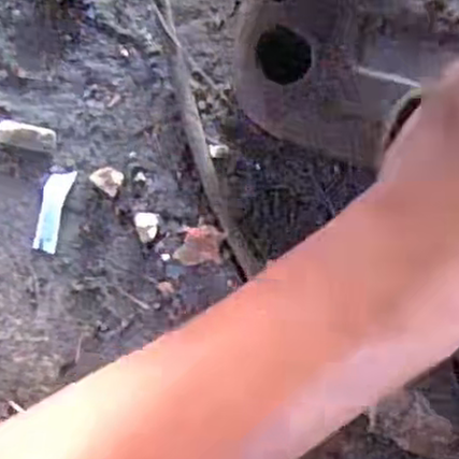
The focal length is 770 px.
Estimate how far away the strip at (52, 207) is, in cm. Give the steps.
Endpoints: (65, 171), (42, 251)
True size: about 4.6 cm
Size in pixels = sqrt((65 - 42)^2 + (251 - 171)^2) = 83 px
Distance from the camera = focal length * true size / size in pixels = 770 * 4.6 / 83 = 42.7 cm
